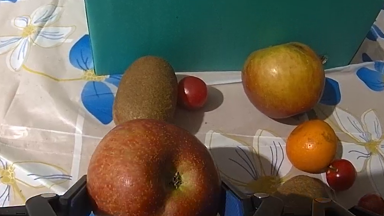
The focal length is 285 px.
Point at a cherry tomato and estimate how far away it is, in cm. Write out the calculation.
Location: (192, 92)
Edges: (192, 110), (193, 76)
Span in pixels = √((193 − 192)² + (110 − 76)²) = 34 px
Real span ≈ 2.8 cm
Distance = focal length × real span / span in pixels = 285 × 2.8 / 34 = 23.5 cm
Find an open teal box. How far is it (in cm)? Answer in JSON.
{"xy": [214, 15], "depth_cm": 20.6}
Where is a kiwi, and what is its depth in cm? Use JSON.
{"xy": [146, 90], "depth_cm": 19.7}
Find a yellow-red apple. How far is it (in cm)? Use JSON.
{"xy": [283, 79], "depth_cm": 18.8}
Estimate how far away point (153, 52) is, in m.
0.234
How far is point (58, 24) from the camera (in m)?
0.296
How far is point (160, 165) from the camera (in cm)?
11.1
